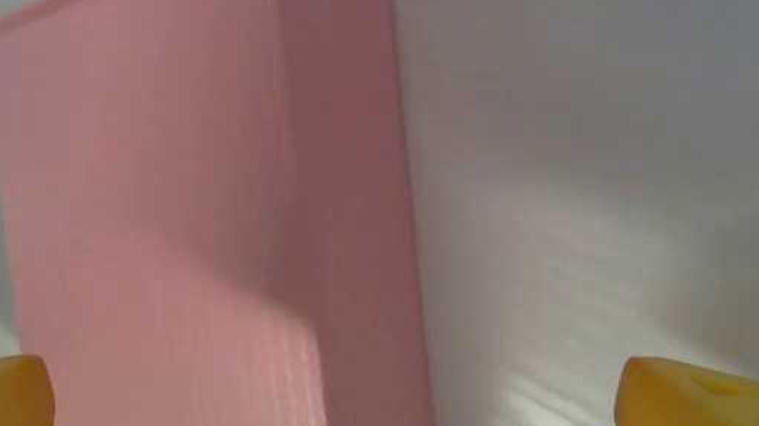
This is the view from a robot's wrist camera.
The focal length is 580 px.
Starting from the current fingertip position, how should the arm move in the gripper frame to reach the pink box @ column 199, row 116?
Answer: Left 27 mm / up 32 mm / forward 35 mm.
